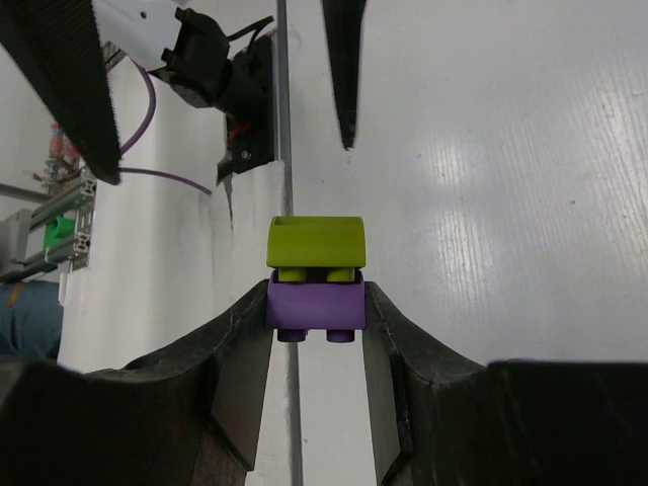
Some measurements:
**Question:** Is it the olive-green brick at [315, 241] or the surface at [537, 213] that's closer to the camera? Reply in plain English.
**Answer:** Out of the olive-green brick at [315, 241] and the surface at [537, 213], closest to the camera is the olive-green brick at [315, 241].

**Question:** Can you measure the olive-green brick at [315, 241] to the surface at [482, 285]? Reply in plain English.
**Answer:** Taking depth into account, the olive-green brick at [315, 241] and the surface at [482, 285] are 9.7 inches apart.

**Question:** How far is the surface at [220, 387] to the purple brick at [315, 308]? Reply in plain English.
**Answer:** The Euclidean distance from the surface at [220, 387] to the purple brick at [315, 308] measures 2.0 inches.

